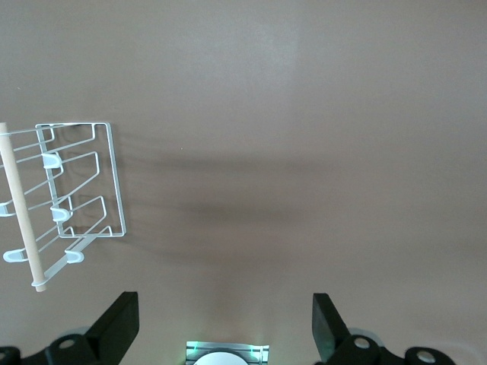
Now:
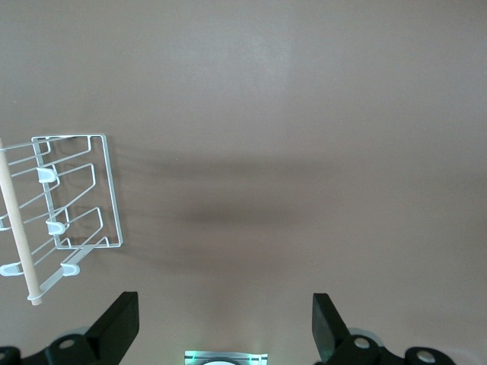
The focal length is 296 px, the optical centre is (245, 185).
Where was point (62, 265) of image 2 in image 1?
[66, 252]
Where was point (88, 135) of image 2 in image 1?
[92, 123]
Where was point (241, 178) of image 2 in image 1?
[246, 168]
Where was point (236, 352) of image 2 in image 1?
[237, 343]
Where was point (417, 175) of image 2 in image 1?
[423, 168]
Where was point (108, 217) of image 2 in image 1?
[111, 207]
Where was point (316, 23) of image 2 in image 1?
[324, 12]
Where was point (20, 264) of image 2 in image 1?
[24, 250]
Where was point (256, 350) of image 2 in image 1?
[257, 342]
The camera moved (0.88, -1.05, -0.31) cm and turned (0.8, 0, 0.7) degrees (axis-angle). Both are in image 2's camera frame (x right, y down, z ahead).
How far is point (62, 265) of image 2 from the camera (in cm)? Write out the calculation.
Match in image 1: (66, 252)
Lens distortion: small
With the camera's turn undone = (66, 252) rotated by (-0.8, 0, -0.7) degrees = (66, 259)
Parallax in y = 259 - 265 = -6 px, too small to triangulate
Estimated depth: about 44.7 cm
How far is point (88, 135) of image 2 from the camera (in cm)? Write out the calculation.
Match in image 1: (92, 123)
Lens distortion: small
With the camera's turn undone = (92, 123) rotated by (-0.8, 0, -0.7) degrees = (92, 129)
Parallax in y = 129 - 135 = -6 px, too small to triangulate
Estimated depth: about 54.6 cm
